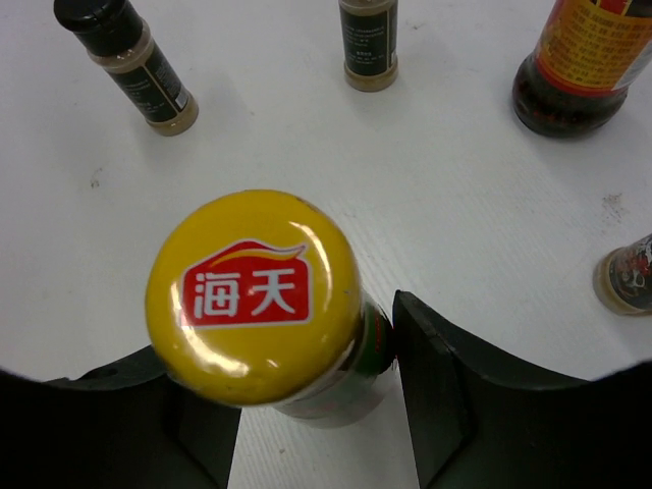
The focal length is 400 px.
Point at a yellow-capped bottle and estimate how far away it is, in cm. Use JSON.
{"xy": [263, 318], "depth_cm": 6.4}
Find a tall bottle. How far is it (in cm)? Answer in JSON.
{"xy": [594, 46], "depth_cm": 19.8}
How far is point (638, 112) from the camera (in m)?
0.263
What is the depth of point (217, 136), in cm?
30.0
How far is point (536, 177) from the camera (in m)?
0.256
